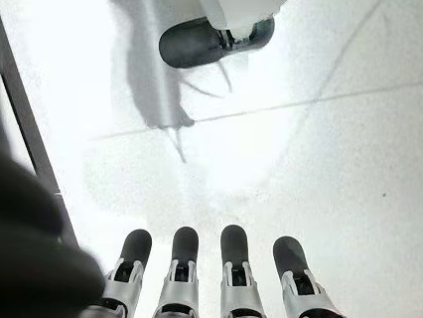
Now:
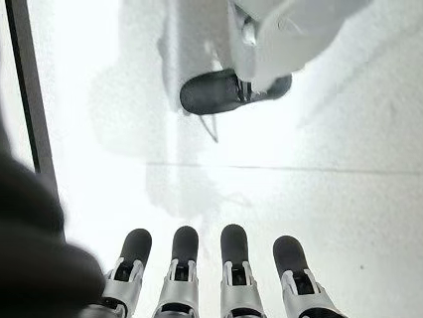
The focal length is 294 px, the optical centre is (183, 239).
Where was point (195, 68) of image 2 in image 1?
[173, 16]
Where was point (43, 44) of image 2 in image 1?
[13, 24]
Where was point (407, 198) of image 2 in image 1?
[418, 111]
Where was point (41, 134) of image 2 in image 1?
[28, 120]
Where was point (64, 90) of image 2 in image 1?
[42, 69]
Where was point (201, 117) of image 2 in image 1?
[185, 71]
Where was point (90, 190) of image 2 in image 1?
[89, 171]
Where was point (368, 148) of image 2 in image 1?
[369, 65]
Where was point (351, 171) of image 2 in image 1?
[354, 94]
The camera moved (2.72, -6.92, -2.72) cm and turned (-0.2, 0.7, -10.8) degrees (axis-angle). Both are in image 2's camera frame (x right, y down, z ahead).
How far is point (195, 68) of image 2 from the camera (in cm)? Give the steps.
Match in image 1: (173, 16)
Lens distortion: small
With the camera's turn undone = (173, 16) rotated by (0.2, -0.7, 10.8) degrees = (212, 16)
Disparity in y = 16 - 68 = -52 px
Pixels from centre = 16 - 239 = -223 px
Depth = (focal length * move down - pixels from centre * move ahead) / disparity = (294 * (-6.92) - (-223) * (-2.72)) / (-52) = (-2034.48 - 606.56) / (-52) = -2641.04 / (-52) = 50.8 cm
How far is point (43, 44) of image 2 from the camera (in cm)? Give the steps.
Match in image 1: (13, 24)
Lens distortion: small
With the camera's turn undone = (13, 24) rotated by (0.2, -0.7, 10.8) degrees = (52, -8)
Disparity in y = -8 - 44 = -52 px
Pixels from centre = -8 - 239 = -247 px
Depth = (focal length * move down - pixels from centre * move ahead) / disparity = (294 * (-6.92) - (-247) * (-2.72)) / (-52) = (-2034.48 - 671.84) / (-52) = -2706.32 / (-52) = 52.0 cm
